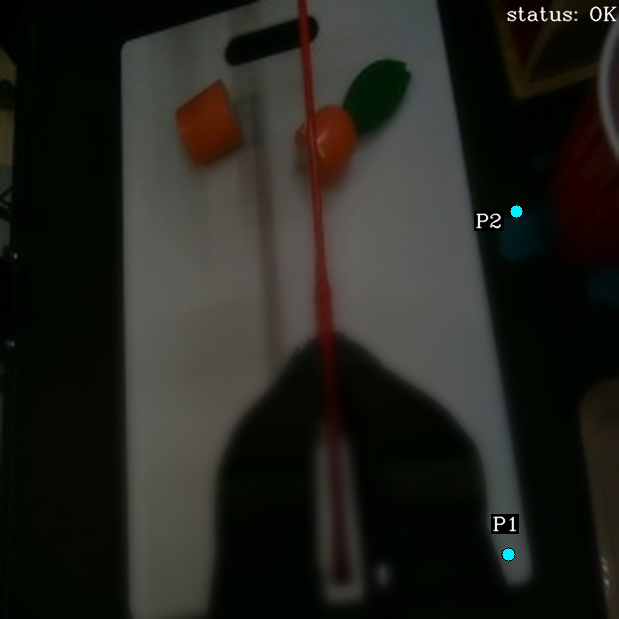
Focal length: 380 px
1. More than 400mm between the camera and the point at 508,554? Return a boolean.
false
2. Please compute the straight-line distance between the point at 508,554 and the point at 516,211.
172mm
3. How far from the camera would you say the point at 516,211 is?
269mm
